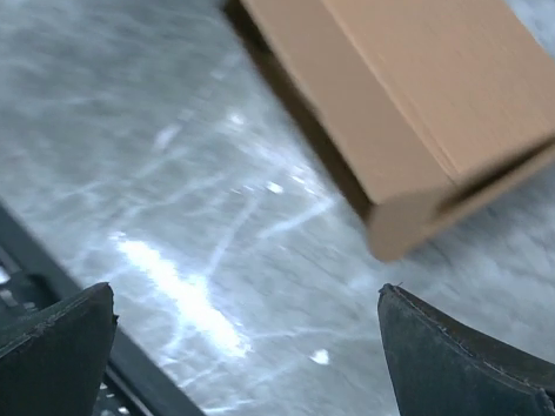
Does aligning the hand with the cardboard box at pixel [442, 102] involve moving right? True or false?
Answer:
True
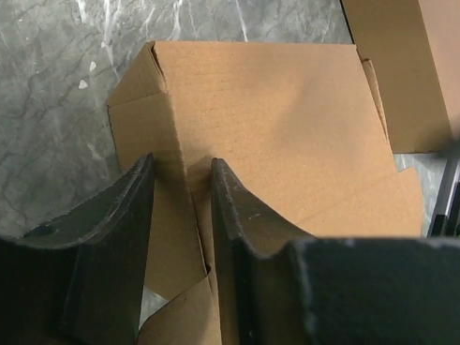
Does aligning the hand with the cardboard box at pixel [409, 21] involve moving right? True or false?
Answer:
True
